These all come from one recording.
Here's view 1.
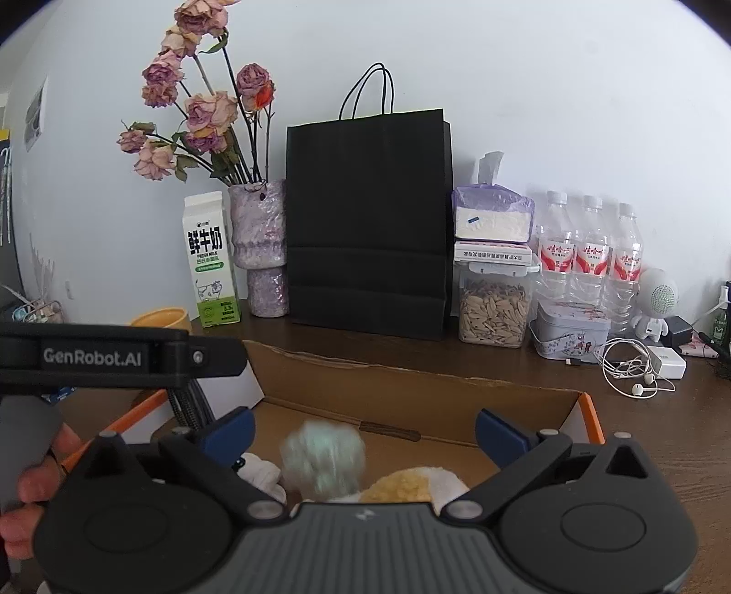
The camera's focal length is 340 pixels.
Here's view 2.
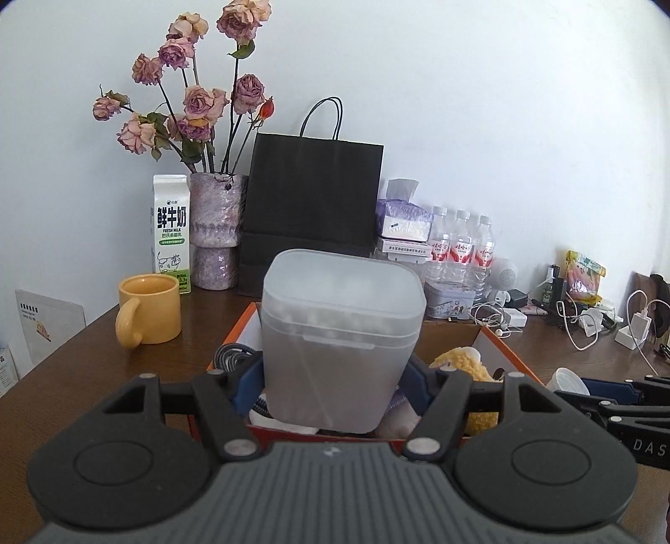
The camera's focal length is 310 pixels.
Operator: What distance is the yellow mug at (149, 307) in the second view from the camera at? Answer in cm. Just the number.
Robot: 37
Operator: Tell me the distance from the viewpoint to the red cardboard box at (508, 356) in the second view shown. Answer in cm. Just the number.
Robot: 34
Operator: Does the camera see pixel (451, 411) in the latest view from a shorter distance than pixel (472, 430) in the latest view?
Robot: Yep.
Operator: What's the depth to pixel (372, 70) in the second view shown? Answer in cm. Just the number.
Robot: 60
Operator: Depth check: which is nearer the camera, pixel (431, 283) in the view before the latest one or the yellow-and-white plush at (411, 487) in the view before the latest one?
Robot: yellow-and-white plush at (411, 487) in the view before the latest one
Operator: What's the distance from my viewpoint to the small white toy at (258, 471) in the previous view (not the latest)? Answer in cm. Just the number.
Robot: 24
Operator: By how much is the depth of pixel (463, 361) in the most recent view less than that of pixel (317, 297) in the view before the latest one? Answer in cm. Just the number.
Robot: 28
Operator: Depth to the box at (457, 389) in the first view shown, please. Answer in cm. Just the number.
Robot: 27
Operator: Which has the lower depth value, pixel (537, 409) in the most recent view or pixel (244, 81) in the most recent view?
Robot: pixel (537, 409) in the most recent view
